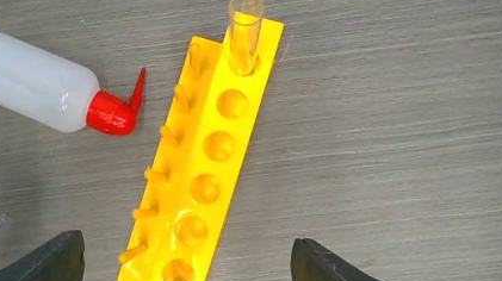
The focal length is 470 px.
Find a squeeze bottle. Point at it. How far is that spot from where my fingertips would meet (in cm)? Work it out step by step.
Where the fingertips would meet: at (185, 247), depth ~ 14.9 cm
Squeeze bottle: at (50, 89), depth ~ 38.2 cm
Forward = object depth - fingertip depth = 38.2 - 14.9 = 23.3 cm
Right of the fingertips ~ -11.4 cm
Down from the fingertips ~ -10.1 cm
Distance = sqrt(forward**2 + right**2 + down**2) = sqrt(23.3**2 + (-11.4)**2 + (-10.1)**2) = 27.8 cm
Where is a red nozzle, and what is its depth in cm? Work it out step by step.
Position in the image: (111, 114)
Edges: (97, 92), (140, 105)
Apparent size = sqrt((140 - 97)**2 + (105 - 92)**2) = 45 px
Actual size ~ 3.8 cm
Depth = focal length * actual size / apparent size = 470 * 3.8 / 45 = 39.7 cm
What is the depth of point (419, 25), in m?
0.42
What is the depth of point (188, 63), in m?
0.41
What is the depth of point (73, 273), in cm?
13.8
